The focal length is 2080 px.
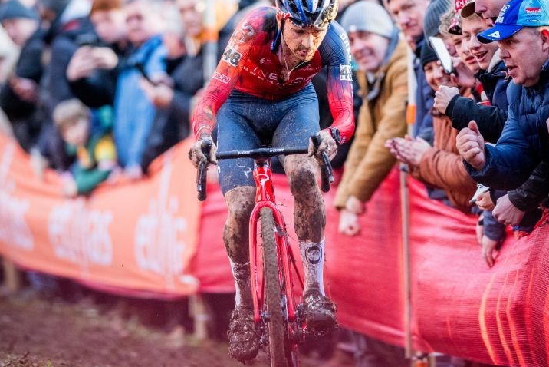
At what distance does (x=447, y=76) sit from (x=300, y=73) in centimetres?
108

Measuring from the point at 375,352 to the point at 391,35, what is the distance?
2.81m

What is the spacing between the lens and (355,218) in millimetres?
16926

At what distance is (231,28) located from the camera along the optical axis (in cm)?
2027

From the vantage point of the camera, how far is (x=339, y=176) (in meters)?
18.0

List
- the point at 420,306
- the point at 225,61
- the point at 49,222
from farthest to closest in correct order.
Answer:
the point at 49,222, the point at 420,306, the point at 225,61

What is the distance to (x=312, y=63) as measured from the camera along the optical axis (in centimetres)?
1400

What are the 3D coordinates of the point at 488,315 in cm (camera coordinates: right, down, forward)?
(141, 87, 1367)

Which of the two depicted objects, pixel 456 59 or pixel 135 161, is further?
pixel 135 161

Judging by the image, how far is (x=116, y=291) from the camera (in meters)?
24.9

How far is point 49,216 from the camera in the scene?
2694 cm

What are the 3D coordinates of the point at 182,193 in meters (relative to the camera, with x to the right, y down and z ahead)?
(-0.97, 0.11, 22.06)

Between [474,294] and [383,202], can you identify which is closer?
[474,294]

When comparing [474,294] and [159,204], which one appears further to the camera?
[159,204]

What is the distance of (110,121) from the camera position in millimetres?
24726

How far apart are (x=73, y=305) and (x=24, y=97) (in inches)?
117

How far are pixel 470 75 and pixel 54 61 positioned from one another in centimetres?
1268

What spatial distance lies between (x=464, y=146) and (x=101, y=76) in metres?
13.0

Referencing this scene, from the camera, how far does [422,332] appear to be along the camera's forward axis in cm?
1588

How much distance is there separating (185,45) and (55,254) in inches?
207

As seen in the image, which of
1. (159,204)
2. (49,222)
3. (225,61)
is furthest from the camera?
(49,222)

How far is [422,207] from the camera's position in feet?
52.8

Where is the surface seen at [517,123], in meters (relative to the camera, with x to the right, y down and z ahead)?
(1.40, -0.34, 11.98)
